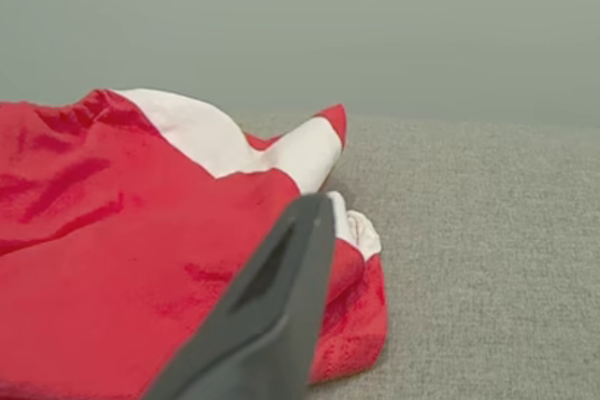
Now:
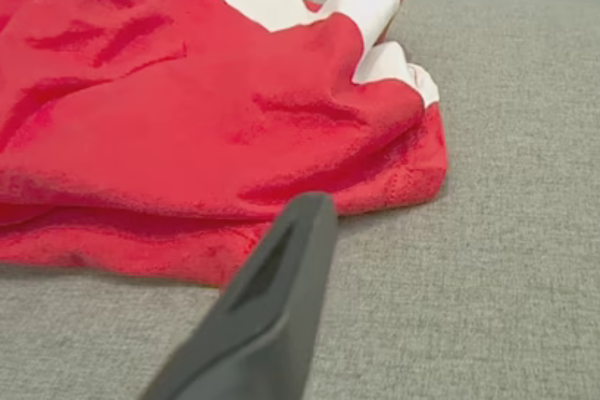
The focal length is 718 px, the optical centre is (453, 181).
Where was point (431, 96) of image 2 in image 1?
[372, 248]
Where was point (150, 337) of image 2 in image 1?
out of view
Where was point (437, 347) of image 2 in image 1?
out of view
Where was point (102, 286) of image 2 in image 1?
out of view
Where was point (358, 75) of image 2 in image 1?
hidden
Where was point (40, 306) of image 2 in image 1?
out of view
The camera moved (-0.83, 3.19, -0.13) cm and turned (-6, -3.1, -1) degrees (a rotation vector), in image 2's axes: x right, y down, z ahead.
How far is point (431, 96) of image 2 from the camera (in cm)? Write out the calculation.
Match in image 1: (372, 248)
Lens distortion: small
Without the rotation = (372, 248) rotated by (6, 3.1, 1) degrees = (411, 171)
Parallax in y = 171 − 96 = 75 px
Pixels from centre = 171 − 181 = -10 px
Depth = (focal length × move down − pixels from centre × move ahead) / parallax = (718 × 3.19 − (-10) × (-0.13)) / 75 = (2290.42 − 1.3) / 75 = 2289.12 / 75 = 30.5 cm
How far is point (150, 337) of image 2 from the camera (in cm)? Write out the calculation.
Match in image 1: out of view, so can't triangulate
Estimated depth ≈ 21.3 cm
